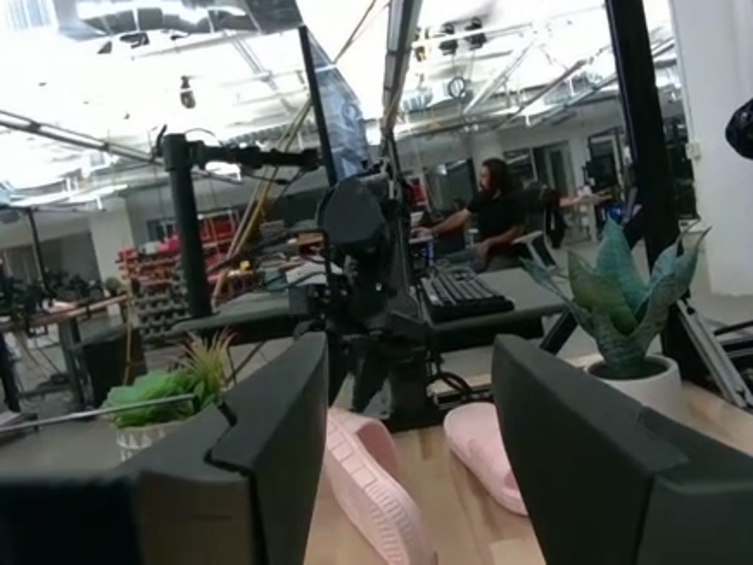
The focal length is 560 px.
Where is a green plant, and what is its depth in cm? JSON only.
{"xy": [192, 380], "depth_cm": 58.2}
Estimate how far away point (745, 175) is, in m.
3.152
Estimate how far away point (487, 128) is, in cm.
472.2
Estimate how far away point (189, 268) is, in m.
1.101
